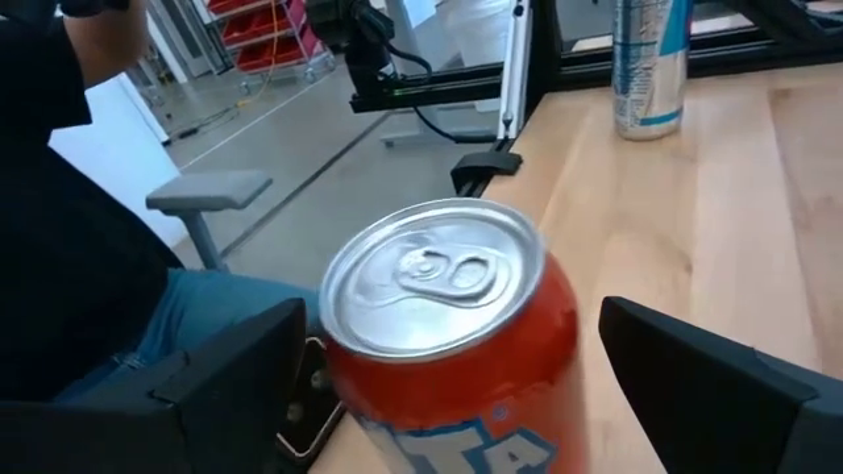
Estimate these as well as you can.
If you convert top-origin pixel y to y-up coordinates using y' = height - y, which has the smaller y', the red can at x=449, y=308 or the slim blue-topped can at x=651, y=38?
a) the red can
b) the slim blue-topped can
a

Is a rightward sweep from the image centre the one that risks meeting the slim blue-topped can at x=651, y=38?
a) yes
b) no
a

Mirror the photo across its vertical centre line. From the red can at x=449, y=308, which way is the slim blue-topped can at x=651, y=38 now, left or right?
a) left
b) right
a

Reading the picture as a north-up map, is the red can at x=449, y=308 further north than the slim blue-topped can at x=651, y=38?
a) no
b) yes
a

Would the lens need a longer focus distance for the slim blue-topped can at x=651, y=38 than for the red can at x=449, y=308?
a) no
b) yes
b

